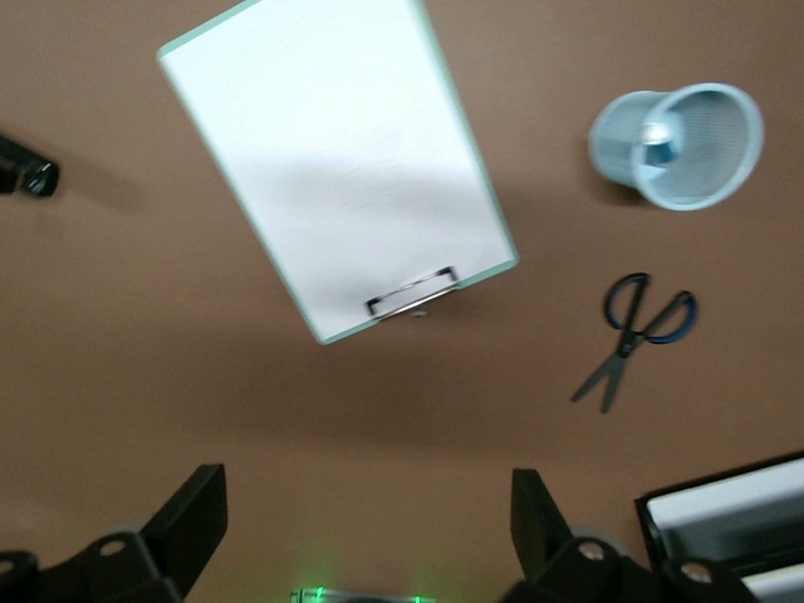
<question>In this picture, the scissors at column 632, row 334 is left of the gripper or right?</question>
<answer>right</answer>
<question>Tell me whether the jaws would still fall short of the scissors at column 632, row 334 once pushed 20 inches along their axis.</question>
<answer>no</answer>
